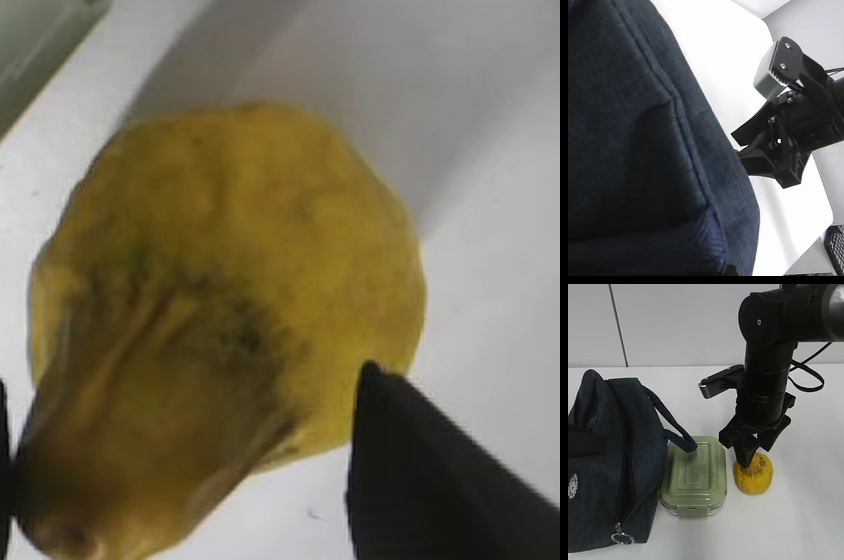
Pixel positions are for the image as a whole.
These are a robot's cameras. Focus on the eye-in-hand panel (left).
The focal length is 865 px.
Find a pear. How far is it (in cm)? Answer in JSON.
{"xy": [214, 327], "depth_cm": 12.3}
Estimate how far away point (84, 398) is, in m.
0.115
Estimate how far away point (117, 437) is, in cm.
11.1
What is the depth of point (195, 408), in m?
0.117
